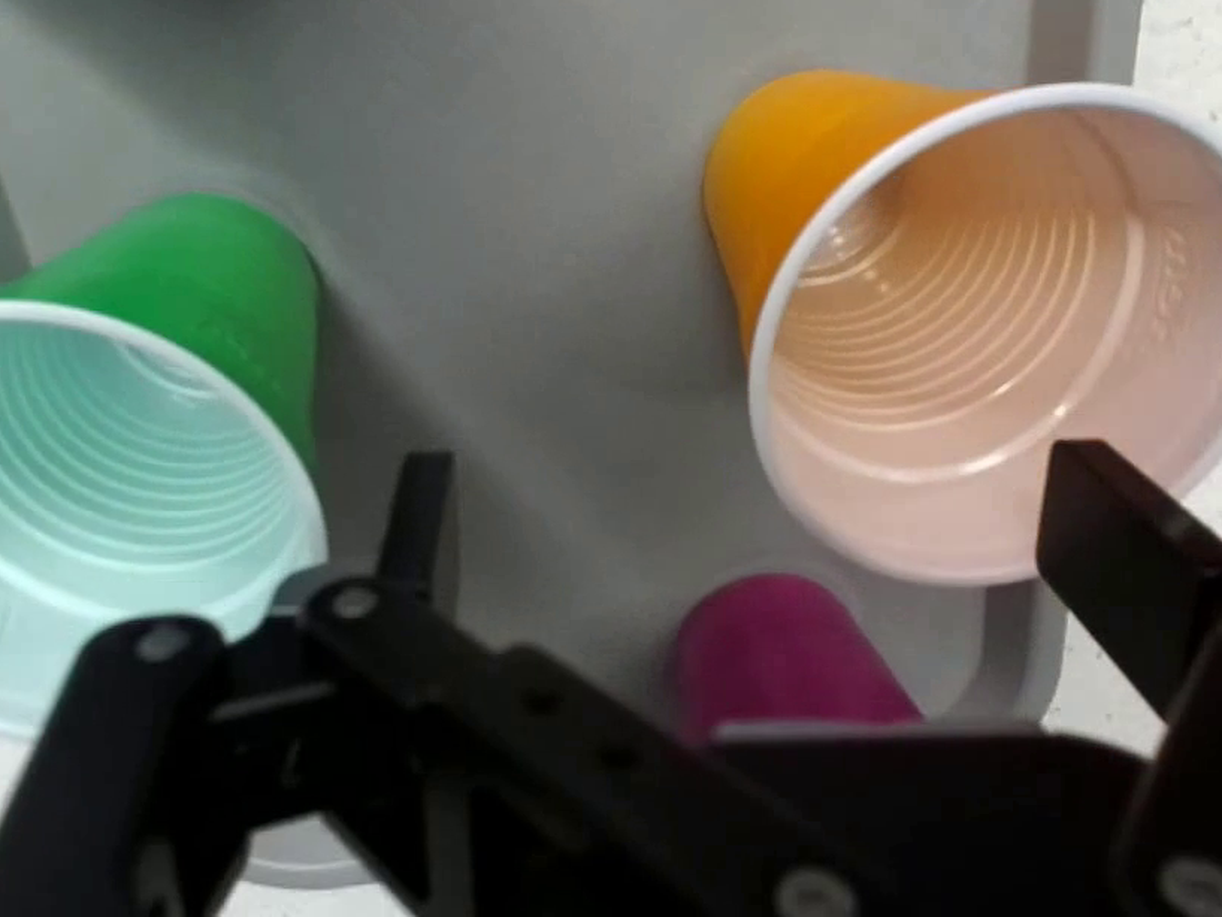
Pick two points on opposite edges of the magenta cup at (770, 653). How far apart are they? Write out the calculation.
Physical size ≈ 6.5 cm
Edge pixels: (668, 661), (873, 645)
Size in pixels = √((873 − 668)² + (661 − 645)²) = 206 px
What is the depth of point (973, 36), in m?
0.272
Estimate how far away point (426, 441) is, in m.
0.315
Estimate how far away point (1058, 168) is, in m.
0.228
